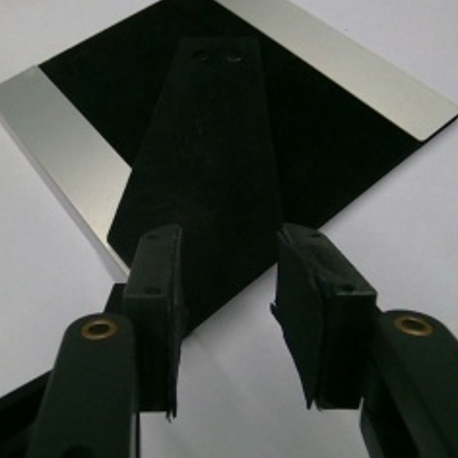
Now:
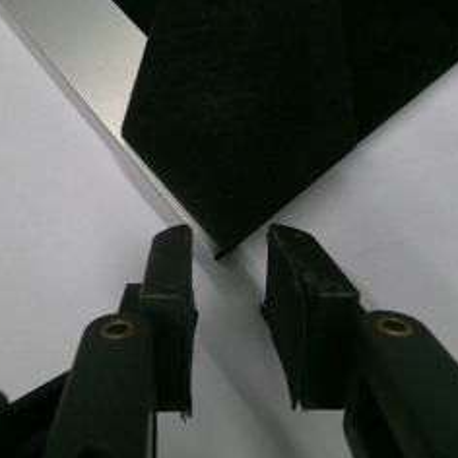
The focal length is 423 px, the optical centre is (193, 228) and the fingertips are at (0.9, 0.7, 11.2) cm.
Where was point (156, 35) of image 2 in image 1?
[138, 168]
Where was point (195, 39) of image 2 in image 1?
[167, 171]
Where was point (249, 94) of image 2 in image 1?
[205, 212]
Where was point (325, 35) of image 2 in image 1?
[264, 171]
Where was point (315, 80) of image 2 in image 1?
[257, 203]
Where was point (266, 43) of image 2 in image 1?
[221, 176]
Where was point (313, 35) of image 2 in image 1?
[255, 171]
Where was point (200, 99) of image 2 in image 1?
[169, 216]
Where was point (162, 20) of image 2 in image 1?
[143, 157]
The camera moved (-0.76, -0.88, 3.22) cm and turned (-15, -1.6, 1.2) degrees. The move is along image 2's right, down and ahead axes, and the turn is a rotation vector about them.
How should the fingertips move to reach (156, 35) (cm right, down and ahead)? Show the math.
Same point in image 1: (138, 168)
Lens distortion: small, but there's too little parallax to triangulate reliably
Depth ≈ 13.5 cm
Right of the camera = (x - centre x) × depth / focal length = (156 - 193) × 13.5 / 423 = -1.2 cm
Down from the camera = (y - centre y) × depth / focal length = (35 - 228) × 13.5 / 423 = -6.2 cm
From the fingertips = (right, down, depth) - fingertips = (-1.2, -6.2, 13.5) - (0.9, 0.7, 11.2) = (-2.1, -6.9, 2.3) cm
Between the fingers? no
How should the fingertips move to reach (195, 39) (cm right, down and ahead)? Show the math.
Same point in image 1: (167, 171)
Lens distortion: small
Without the rotation = (167, 171) rotated by (15, 1.6, -1.2) degrees = (175, 52)
Parallax in x = 175 - 195 = -20 px
Pixels from centre = 175 - 193 = -18 px
Depth = (focal length × move right - pixels from centre × move ahead) / parallax = (423 × (-0.76) - (-18) × 3.22) / (-20) = (-321.48 - (-57.96)) / (-20) = -263.52 / (-20) = 13.2 cm
Right of the camera = (x - centre x) × depth / focal length = (195 - 193) × 13.2 / 423 = 0.1 cm
Down from the camera = (y - centre y) × depth / focal length = (39 - 228) × 13.2 / 423 = -5.9 cm
From the fingertips = (right, down, depth) - fingertips = (0.1, -5.9, 13.2) - (0.9, 0.7, 11.2) = (-0.8, -6.6, 2.0) cm
Between the fingers? no
